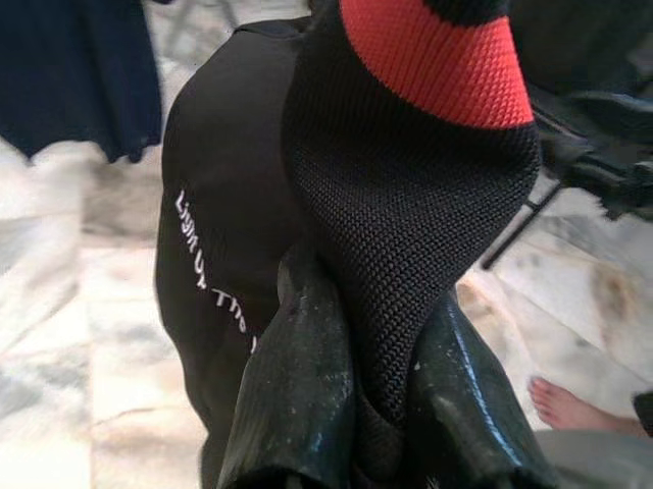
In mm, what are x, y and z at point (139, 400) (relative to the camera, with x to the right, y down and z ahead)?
(-349, 286, 750)

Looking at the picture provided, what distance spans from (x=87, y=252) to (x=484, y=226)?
3.154 feet

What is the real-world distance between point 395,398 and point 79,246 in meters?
0.97

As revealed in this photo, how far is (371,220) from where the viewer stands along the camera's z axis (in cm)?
6.5

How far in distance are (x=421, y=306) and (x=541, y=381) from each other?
1.00 m

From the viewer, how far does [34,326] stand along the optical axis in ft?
2.57

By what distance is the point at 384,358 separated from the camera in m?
0.06

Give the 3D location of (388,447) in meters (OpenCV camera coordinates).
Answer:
(0.009, 0.029, 0.058)

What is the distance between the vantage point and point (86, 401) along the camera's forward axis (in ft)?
2.42

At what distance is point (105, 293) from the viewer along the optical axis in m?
0.83

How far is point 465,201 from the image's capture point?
0.06 m

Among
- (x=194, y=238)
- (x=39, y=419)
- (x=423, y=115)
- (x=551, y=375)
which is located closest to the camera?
(x=423, y=115)

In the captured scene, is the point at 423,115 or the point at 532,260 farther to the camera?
the point at 532,260

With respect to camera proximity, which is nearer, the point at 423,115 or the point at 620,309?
the point at 423,115

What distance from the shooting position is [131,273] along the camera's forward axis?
85.6cm

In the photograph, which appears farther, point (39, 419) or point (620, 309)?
point (620, 309)

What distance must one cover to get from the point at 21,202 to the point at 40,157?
4.83 inches

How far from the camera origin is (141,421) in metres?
0.73

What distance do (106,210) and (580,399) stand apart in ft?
3.74

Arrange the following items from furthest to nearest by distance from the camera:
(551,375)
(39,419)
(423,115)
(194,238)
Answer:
(551,375), (39,419), (194,238), (423,115)

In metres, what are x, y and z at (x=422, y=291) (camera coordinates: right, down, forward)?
(0.014, 0.007, 0.060)

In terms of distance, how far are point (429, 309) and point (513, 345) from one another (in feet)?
3.27

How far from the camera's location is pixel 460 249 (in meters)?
0.06
